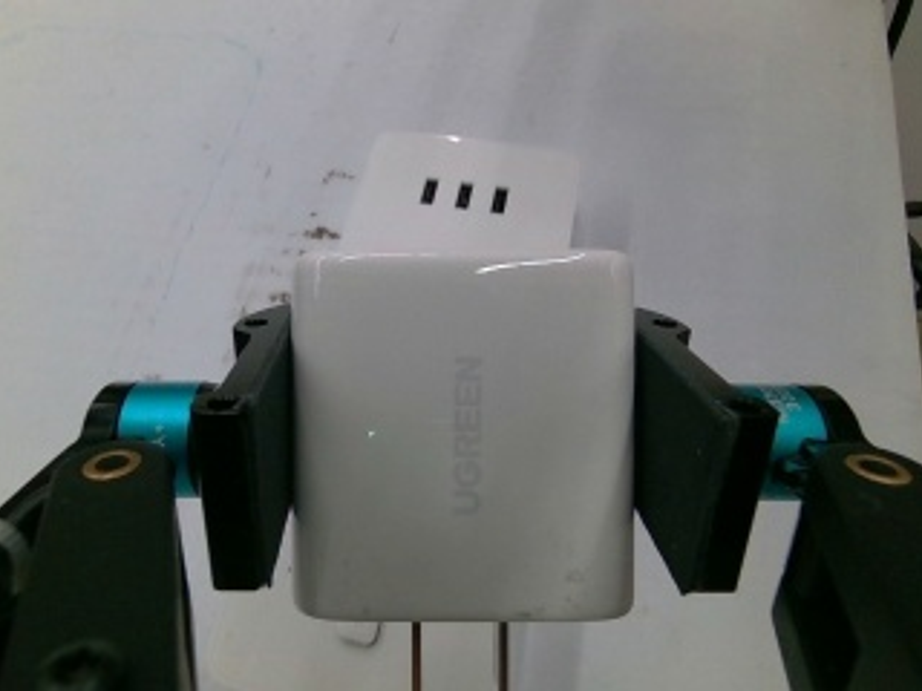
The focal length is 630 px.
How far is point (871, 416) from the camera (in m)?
0.222
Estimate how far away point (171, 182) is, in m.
0.304
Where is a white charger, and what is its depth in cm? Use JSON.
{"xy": [462, 321], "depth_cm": 9.1}
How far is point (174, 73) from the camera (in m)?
0.337
